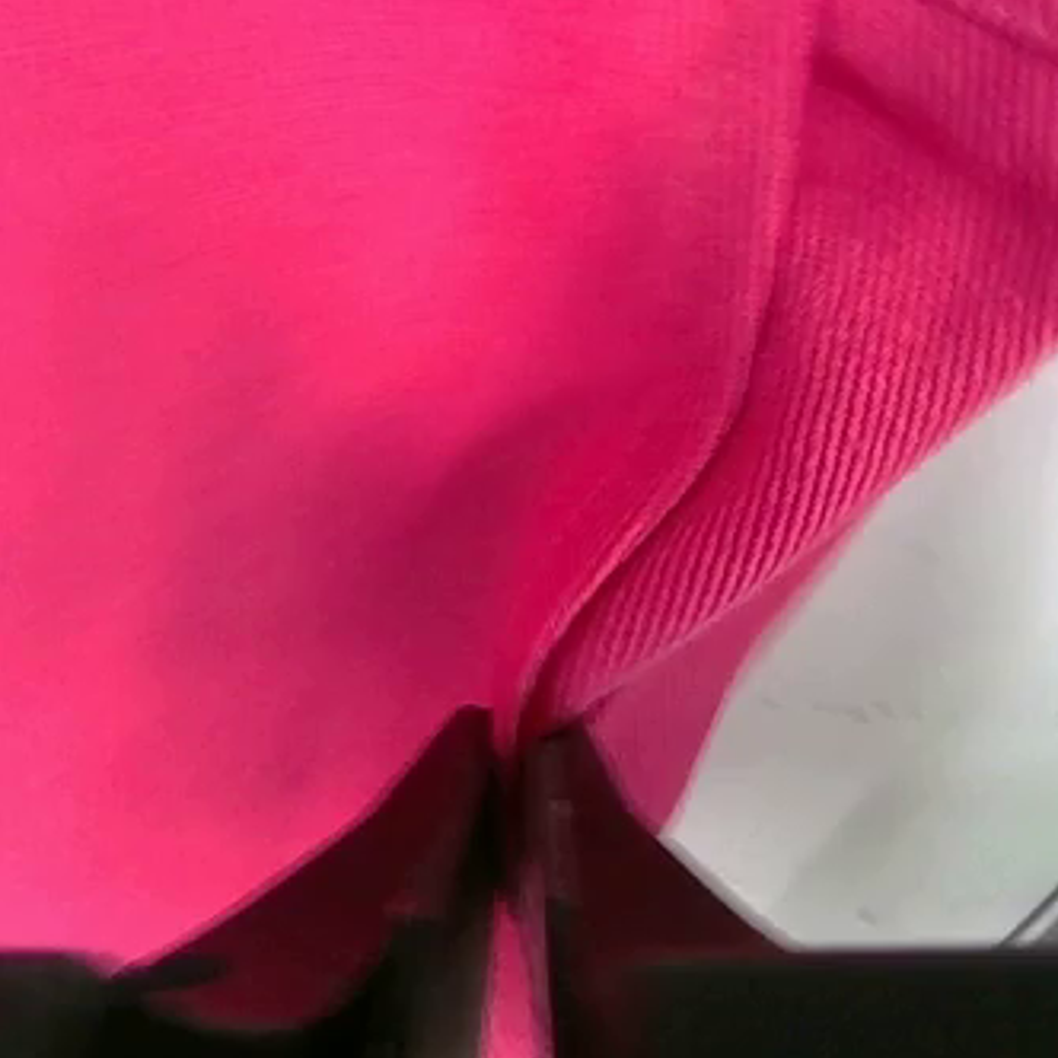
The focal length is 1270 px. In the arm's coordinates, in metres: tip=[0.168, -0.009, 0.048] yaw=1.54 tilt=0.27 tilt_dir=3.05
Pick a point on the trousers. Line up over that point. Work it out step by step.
Trousers: pixel (116, 336)
Spot straight below the gripper: (521, 634)
Gap right in the picture ~ -0.047 m
Gap up in the picture ~ 0.039 m
Picture right, in the arm's axes = (cos(yaw), sin(yaw)) = (cos(1.54), sin(1.54)) = (0.031, 1.000)
Picture up, in the arm's axes = (-sin(yaw), cos(yaw)) = (-1.000, 0.031)
Move = gap right * picture right + gap up * picture up = -0.047 * (0.031, 1.000) + 0.039 * (-1.000, 0.031) = (-0.040, -0.046) m
New position = tip + move = (0.168, -0.009) + (-0.040, -0.046) = (0.128, -0.055) m
Distance to move = sqrt((-0.040)**2 + (-0.046)**2) = 0.061 m
Lined up to begin with (within 0.02 m)? 0.061 >= 0.02, so no
